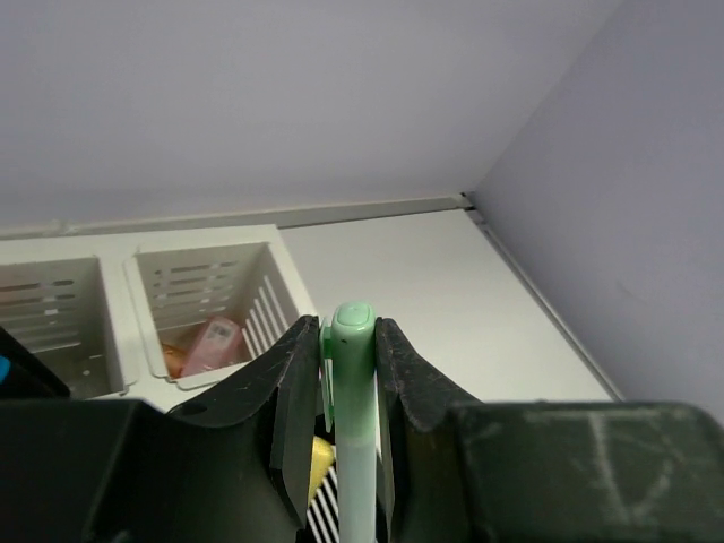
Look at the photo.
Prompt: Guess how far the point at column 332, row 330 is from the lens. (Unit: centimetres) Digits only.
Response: 13.7

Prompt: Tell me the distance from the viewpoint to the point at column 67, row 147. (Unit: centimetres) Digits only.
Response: 32.1

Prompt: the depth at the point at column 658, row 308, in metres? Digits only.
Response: 0.515

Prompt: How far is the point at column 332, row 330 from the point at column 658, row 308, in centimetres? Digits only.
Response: 51.9

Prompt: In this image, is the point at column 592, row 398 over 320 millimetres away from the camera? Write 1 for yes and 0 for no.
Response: 1

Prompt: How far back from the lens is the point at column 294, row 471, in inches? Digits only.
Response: 3.9

